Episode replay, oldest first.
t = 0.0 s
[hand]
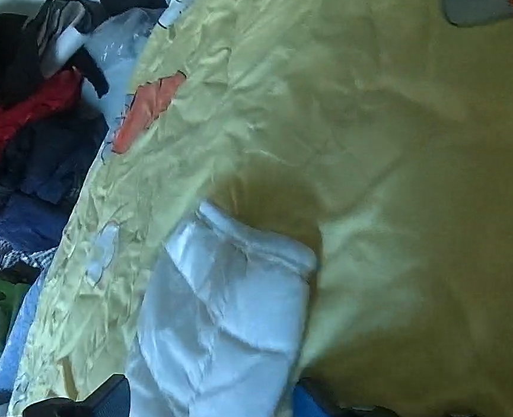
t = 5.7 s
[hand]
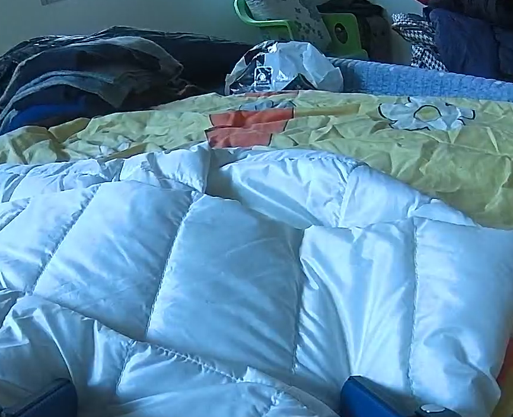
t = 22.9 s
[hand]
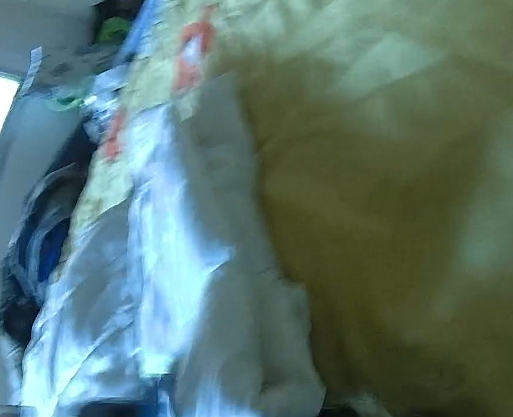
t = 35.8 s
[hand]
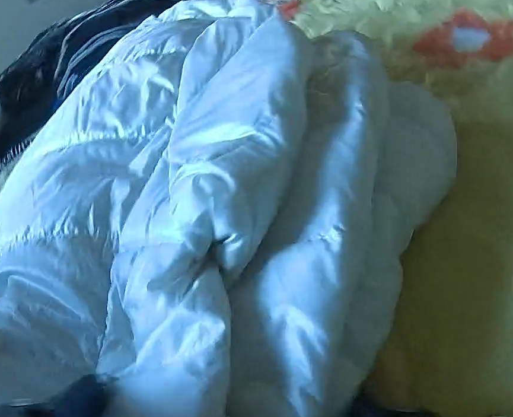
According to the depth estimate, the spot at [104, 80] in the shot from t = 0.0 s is 137.7 cm from the camera.
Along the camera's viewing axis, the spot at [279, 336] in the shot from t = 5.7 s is 15.5 cm out.
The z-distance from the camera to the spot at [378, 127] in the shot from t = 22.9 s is 14.2 cm.
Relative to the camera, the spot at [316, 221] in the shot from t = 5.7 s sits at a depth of 21.8 cm.
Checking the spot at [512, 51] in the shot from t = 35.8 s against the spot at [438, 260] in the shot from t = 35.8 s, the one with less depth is the spot at [438, 260] in the shot from t = 35.8 s.
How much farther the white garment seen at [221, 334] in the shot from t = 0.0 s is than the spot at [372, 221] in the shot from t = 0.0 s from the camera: 2.3 cm.
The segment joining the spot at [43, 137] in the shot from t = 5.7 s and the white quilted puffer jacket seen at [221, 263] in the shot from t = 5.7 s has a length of 42.3 cm.
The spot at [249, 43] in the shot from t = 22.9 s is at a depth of 26.7 cm.
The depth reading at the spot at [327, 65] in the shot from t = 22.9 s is 18.1 cm.
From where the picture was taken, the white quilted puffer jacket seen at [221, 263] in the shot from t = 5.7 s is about 17.7 cm away.
